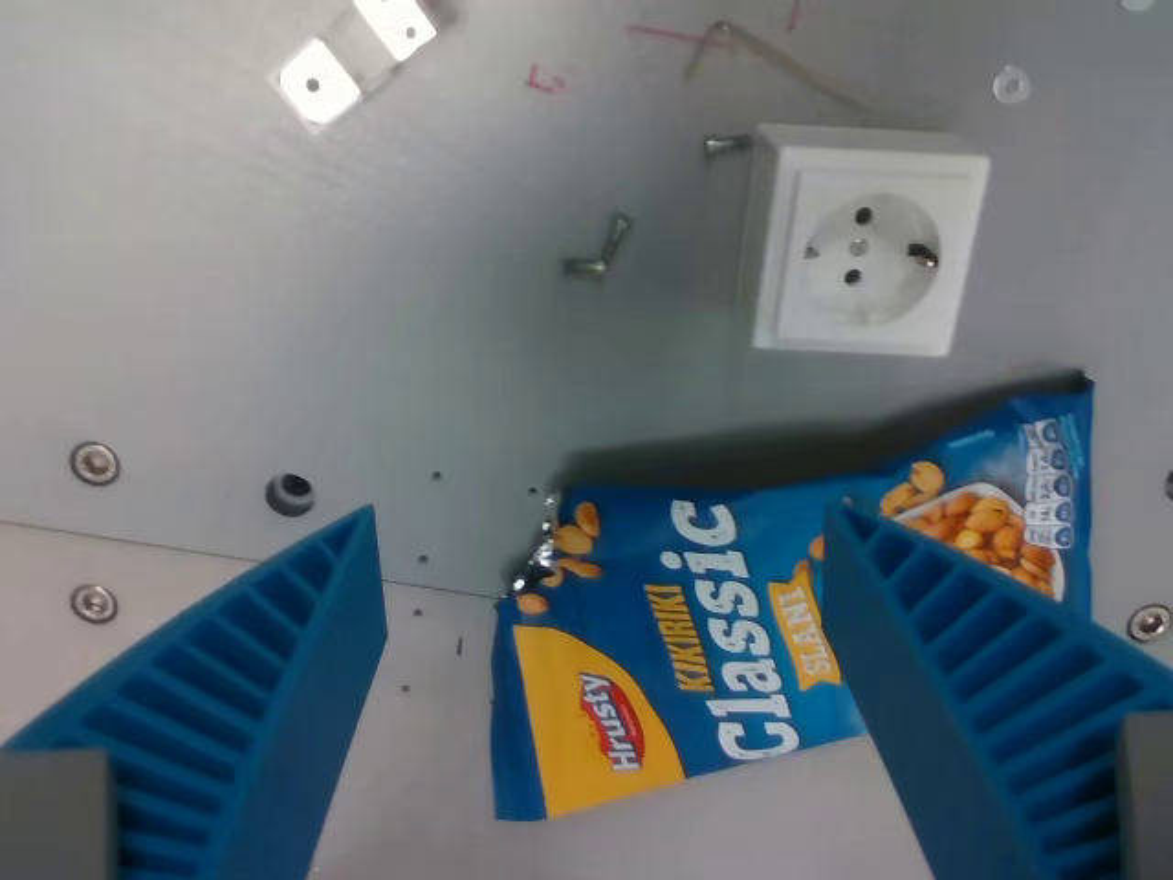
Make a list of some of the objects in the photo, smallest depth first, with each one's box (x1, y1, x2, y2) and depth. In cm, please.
1. white plastic piece: [277, 38, 363, 126]; 34.1 cm
2. white plastic piece: [739, 125, 990, 356]; 34.5 cm
3. beige zip tie: [684, 20, 882, 116]; 35.4 cm
4. white plastic piece: [993, 66, 1032, 104]; 35.9 cm
5. small metal screw: [702, 134, 753, 160]; 36.6 cm
6. blue peanut snack bag: [491, 387, 1092, 820]; 40.0 cm
7. small metal screw: [70, 442, 121, 486]; 41.5 cm
8. small metal screw: [70, 585, 117, 625]; 43.9 cm

